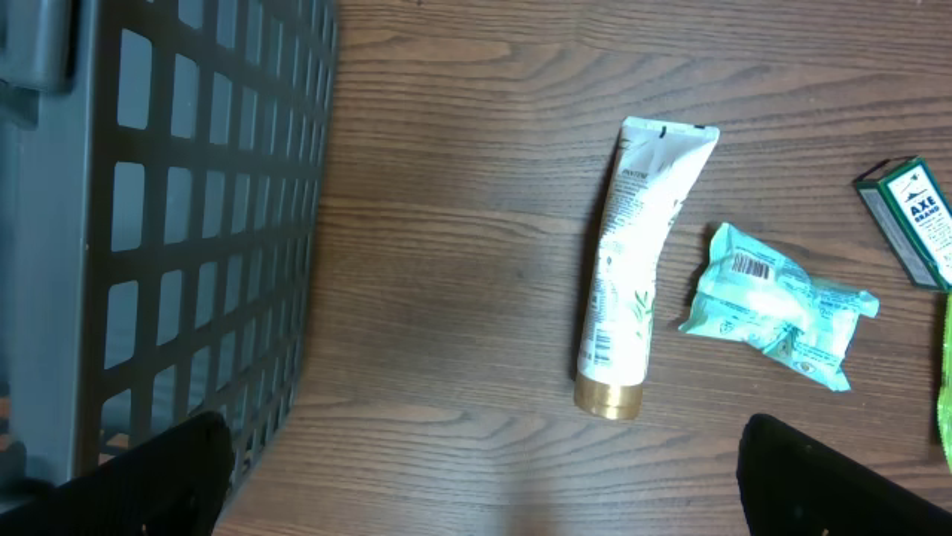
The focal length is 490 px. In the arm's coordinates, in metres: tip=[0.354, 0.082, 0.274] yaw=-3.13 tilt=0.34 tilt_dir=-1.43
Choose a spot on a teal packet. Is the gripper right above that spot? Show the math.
Teal packet: pixel (778, 310)
Going straight down, the gripper lands at: (493, 271)
Error right in the image ≈ 0.193 m
Error up in the image ≈ -0.017 m
Image right, in the arm's axes = (cos(yaw), sin(yaw)) = (cos(-3.13), sin(-3.13)) = (-1.000, -0.012)
Image up, in the arm's axes = (-sin(yaw), cos(yaw)) = (0.012, -1.000)
Move = error right * image right + error up * image up = 0.193 * (-1.000, -0.012) + (-0.017) * (0.012, -1.000) = (-0.193, 0.015) m
New position = tip + move = (0.354, 0.082) + (-0.193, 0.015) = (0.161, 0.097) m
Distance to move = sqrt((-0.193)^2 + 0.015^2) = 0.194 m
Lined up (within 0.02 m)? 0.194 >= 0.02, so no
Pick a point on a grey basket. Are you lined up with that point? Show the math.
Grey basket: pixel (164, 148)
Going straight down, the gripper lands at: (493, 271)
Error right in the image ≈ -0.100 m
Error up in the image ≈ 0.064 m
Image right, in the arm's axes = (cos(yaw), sin(yaw)) = (cos(-3.13), sin(-3.13)) = (-1.000, -0.012)
Image up, in the arm's axes = (-sin(yaw), cos(yaw)) = (0.012, -1.000)
Move = error right * image right + error up * image up = -0.100 * (-1.000, -0.012) + 0.064 * (0.012, -1.000) = (0.101, -0.063) m
New position = tip + move = (0.354, 0.082) + (0.101, -0.063) = (0.455, 0.019) m
Distance to move = sqrt(0.101^2 + (-0.063)^2) = 0.119 m
Lined up (within 0.02 m)? 0.119 >= 0.02, so no
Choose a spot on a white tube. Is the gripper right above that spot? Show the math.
White tube: pixel (665, 149)
Going straight down, the gripper lands at: (493, 271)
Error right in the image ≈ 0.111 m
Error up in the image ≈ 0.087 m
Image right, in the arm's axes = (cos(yaw), sin(yaw)) = (cos(-3.13), sin(-3.13)) = (-1.000, -0.012)
Image up, in the arm's axes = (-sin(yaw), cos(yaw)) = (0.012, -1.000)
Move = error right * image right + error up * image up = 0.111 * (-1.000, -0.012) + 0.087 * (0.012, -1.000) = (-0.110, -0.088) m
New position = tip + move = (0.354, 0.082) + (-0.110, -0.088) = (0.244, -0.006) m
Distance to move = sqrt((-0.110)^2 + (-0.088)^2) = 0.141 m
Lined up (within 0.02 m)? 0.141 >= 0.02, so no
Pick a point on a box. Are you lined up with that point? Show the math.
Box: pixel (900, 192)
Going straight down, the gripper lands at: (493, 271)
Error right in the image ≈ 0.275 m
Error up in the image ≈ 0.062 m
Image right, in the arm's axes = (cos(yaw), sin(yaw)) = (cos(-3.13), sin(-3.13)) = (-1.000, -0.012)
Image up, in the arm's axes = (-sin(yaw), cos(yaw)) = (0.012, -1.000)
Move = error right * image right + error up * image up = 0.275 * (-1.000, -0.012) + 0.062 * (0.012, -1.000) = (-0.274, -0.065) m
New position = tip + move = (0.354, 0.082) + (-0.274, -0.065) = (0.080, 0.017) m
Distance to move = sqrt((-0.274)^2 + (-0.065)^2) = 0.282 m
Lined up (within 0.02 m)? 0.282 >= 0.02, so no
